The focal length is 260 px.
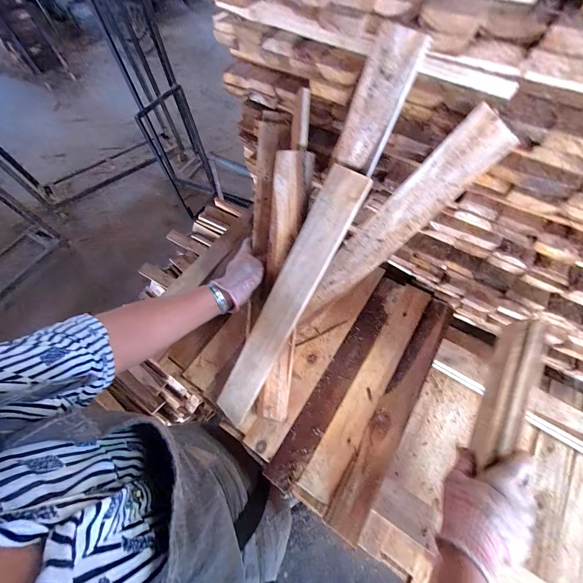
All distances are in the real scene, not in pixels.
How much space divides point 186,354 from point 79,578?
1.524ft

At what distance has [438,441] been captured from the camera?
0.55 metres

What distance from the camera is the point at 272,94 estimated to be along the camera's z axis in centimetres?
49.6

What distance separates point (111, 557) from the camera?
161 millimetres

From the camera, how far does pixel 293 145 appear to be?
1.454 feet

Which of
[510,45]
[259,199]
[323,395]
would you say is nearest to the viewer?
[510,45]

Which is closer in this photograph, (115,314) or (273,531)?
(115,314)

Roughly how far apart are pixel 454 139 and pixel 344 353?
41.7 cm

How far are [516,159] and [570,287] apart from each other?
239 mm

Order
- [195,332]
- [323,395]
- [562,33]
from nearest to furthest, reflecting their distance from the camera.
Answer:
[562,33], [323,395], [195,332]

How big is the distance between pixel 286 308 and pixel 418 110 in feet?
1.09

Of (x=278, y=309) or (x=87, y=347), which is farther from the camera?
(x=278, y=309)

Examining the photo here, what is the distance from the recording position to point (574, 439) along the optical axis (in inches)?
20.17

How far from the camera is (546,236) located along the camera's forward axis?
39.8 cm

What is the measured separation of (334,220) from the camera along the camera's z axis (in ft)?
1.29

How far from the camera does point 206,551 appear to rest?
0.22 metres

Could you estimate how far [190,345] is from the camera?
60.0cm

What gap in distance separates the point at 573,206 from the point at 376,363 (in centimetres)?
38.9

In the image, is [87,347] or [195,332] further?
[195,332]

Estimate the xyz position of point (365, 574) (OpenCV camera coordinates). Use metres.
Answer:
(0.280, 1.067, 0.997)

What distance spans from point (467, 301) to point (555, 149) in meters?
0.36

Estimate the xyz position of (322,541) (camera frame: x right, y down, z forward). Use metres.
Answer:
(0.120, 0.981, 1.039)

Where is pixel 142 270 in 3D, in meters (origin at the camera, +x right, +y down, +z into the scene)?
(-0.757, -0.106, 1.344)
